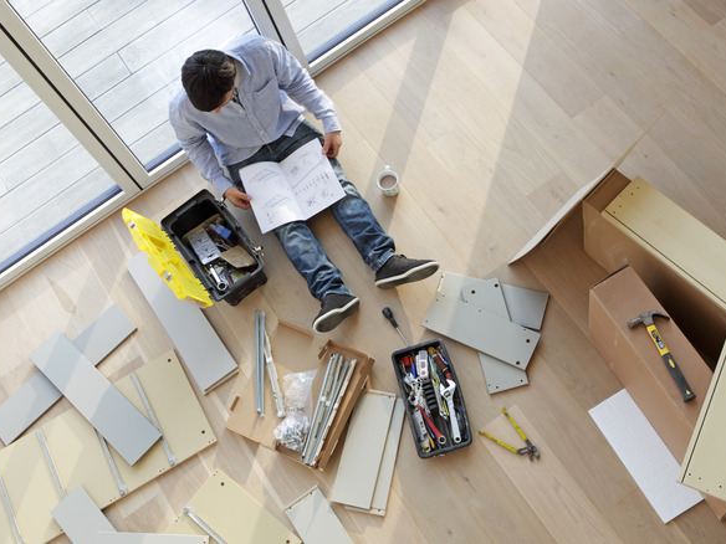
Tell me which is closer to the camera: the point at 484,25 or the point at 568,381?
the point at 568,381

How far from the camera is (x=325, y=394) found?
91.1 inches

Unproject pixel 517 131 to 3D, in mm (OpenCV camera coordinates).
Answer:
(598, -545, 2625)

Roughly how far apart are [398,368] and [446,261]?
0.45 metres

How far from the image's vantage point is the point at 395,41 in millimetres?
2861

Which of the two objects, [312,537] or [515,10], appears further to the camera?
[515,10]

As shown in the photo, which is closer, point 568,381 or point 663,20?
point 568,381

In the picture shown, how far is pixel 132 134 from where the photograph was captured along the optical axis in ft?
8.59

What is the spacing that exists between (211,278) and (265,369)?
1.26 feet

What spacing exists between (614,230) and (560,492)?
84cm

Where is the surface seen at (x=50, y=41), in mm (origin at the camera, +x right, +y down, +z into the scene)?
(-1010, -745, 2175)

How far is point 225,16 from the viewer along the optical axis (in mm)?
2564

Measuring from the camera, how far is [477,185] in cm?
257

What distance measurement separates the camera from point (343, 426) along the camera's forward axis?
89.9 inches

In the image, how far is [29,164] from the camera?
251 cm

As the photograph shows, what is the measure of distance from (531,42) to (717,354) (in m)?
1.40

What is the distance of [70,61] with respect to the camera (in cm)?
227

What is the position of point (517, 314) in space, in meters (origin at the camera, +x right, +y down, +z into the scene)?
(0.54, 0.15, 2.36)

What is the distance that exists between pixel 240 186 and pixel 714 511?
1910mm

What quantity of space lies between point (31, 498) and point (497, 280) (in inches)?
71.8

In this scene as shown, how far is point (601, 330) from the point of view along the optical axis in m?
2.15
